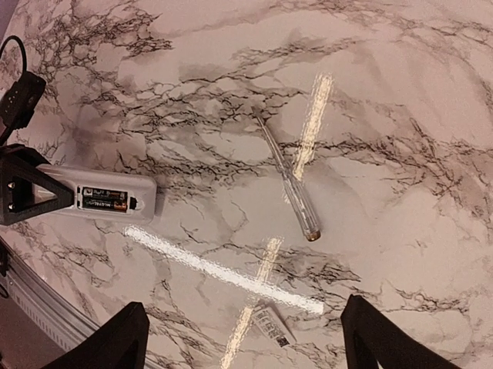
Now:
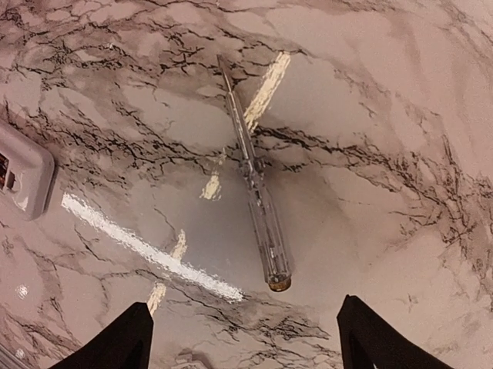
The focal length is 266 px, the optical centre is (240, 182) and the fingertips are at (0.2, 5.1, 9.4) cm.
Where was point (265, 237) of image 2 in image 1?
[298, 206]
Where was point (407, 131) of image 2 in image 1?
[379, 123]
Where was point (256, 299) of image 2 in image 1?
[302, 252]
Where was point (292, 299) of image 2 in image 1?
[326, 249]
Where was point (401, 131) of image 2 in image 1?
[375, 124]
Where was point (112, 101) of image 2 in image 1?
[196, 143]
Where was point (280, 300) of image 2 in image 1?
[318, 251]
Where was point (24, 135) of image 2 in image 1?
[136, 173]
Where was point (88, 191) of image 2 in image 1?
[188, 200]
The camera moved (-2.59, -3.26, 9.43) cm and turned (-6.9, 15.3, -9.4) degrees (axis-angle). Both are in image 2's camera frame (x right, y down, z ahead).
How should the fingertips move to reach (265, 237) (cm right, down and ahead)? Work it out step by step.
In image 1: (298, 206)
Lens distortion: small
With the camera's turn undone = (298, 206) rotated by (6.9, -15.3, 9.4) degrees = (224, 177)
Parallax in y = 177 − 237 = -60 px
Pixels from centre = 177 − 182 = -5 px
Depth = (focal length × move down − pixels from centre × move ahead) / parallax = (266 × (-3.26) − (-5) × 9.43) / (-60) = (-867.16 − (-47.15)) / (-60) = -820.01 / (-60) = 13.7 cm
Right of the camera = (x − centre x) × depth / focal length = (265 − 240) × 13.7 / 266 = 1.3 cm
Down from the camera = (y − centre y) × depth / focal length = (237 − 182) × 13.7 / 266 = 2.8 cm
From the fingertips = (right, down, depth) − fingertips = (1.3, 2.8, 13.7) − (0.2, 5.1, 9.4) = (1.1, -2.3, 4.3) cm
Between the fingers? no
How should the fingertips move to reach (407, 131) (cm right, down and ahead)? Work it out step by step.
In image 1: (379, 123)
Lens distortion: large, but it has little effect on this depth
With the camera's turn undone = (379, 123) rotated by (6.9, -15.3, 9.4) degrees = (310, 113)
Parallax in x = 310 − 407 = -97 px
Pixels from centre = 310 − 240 = 70 px
Depth = (focal length × move right − pixels from centre × move ahead) / parallax = (266 × (-2.59) − 70 × 9.43) / (-97) = (-688.94 − 660.1) / (-97) = -1349.04 / (-97) = 13.9 cm
Right of the camera ≈ 10.2 cm
Down from the camera ≈ -3.2 cm
From the fingertips = (right, down, depth) − fingertips = (10.2, -3.2, 13.9) − (0.2, 5.1, 9.4) = (10.0, -8.3, 4.5) cm
Between the fingers? no
